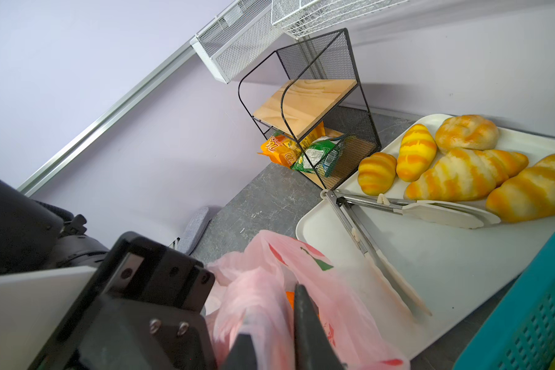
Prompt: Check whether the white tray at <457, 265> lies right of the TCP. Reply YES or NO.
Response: YES

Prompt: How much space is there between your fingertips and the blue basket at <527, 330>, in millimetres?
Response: 209 mm

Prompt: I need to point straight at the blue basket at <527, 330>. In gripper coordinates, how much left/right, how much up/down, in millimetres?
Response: right: 190 mm / down: 82 mm

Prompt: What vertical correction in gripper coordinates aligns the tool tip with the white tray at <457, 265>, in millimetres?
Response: down: 130 mm

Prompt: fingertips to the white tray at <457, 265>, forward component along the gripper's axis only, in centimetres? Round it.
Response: 13 cm

